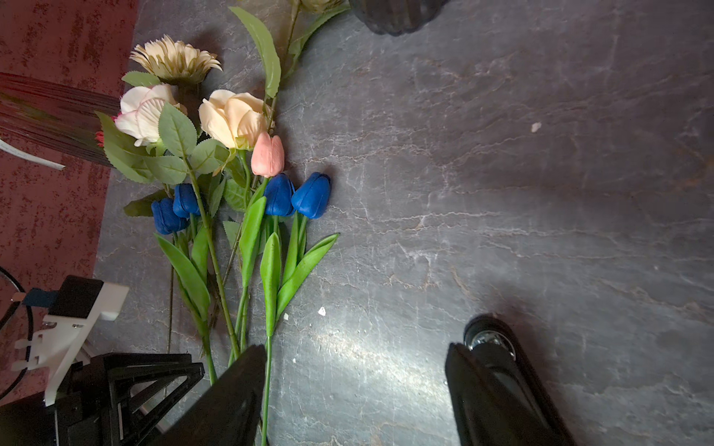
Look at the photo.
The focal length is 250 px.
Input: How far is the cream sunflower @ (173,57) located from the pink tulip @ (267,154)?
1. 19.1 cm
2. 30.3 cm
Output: 1.
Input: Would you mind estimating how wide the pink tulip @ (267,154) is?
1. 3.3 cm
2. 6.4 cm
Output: 1.
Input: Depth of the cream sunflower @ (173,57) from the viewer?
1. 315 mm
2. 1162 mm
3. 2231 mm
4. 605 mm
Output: 1.
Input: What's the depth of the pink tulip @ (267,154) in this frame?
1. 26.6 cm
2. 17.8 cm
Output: 1.
